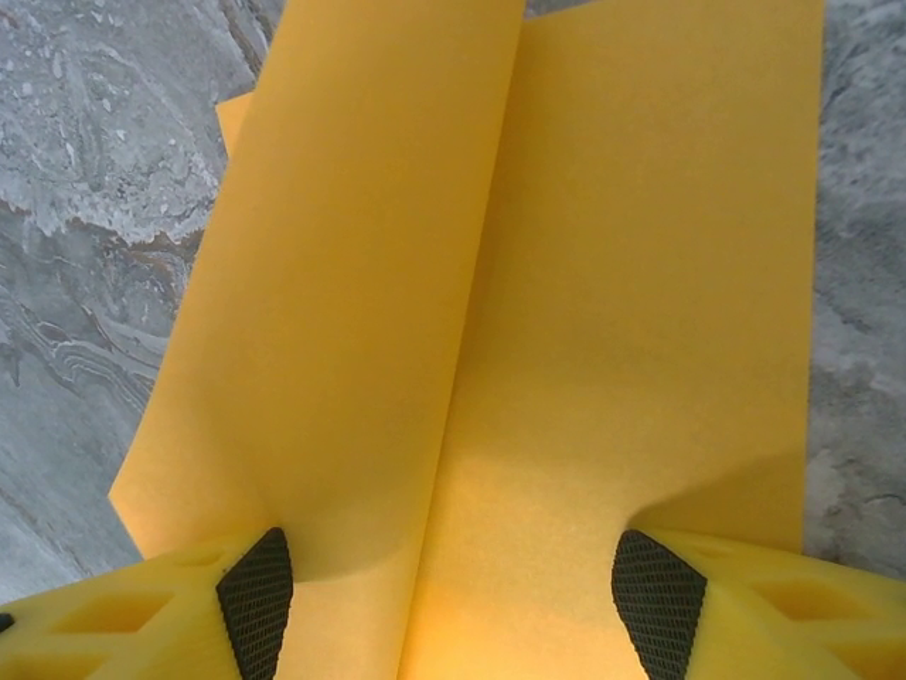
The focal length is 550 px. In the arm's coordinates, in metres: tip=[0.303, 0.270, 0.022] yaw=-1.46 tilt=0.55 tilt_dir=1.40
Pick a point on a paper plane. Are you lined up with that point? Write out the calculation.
Paper plane: pixel (637, 284)
Spot straight below the gripper: (492, 513)
Error right in the image ≈ 0.023 m
Error up in the image ≈ 0.046 m
Image right, in the arm's axes = (cos(yaw), sin(yaw)) = (cos(-1.46), sin(-1.46)) = (0.111, -0.994)
Image up, in the arm's axes = (-sin(yaw), cos(yaw)) = (0.994, 0.111)
Move = error right · image right + error up · image up = 0.023 · (0.111, -0.994) + 0.046 · (0.994, 0.111) = (0.048, -0.018) m
New position = tip + move = (0.303, 0.270) + (0.048, -0.018) = (0.351, 0.252) m
Length of the move = √(0.048² + (-0.018)²) = 0.051 m
Lined up (within 0.02 m)? 0.051 ≥ 0.02, so no
